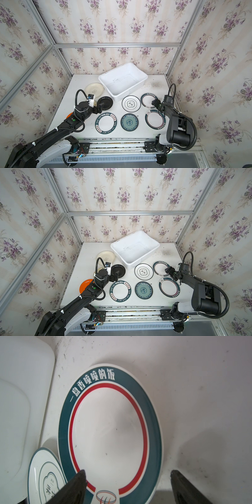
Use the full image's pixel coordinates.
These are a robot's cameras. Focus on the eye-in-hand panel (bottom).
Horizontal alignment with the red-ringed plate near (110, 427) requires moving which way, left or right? Left
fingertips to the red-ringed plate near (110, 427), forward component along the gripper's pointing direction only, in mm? 64 mm
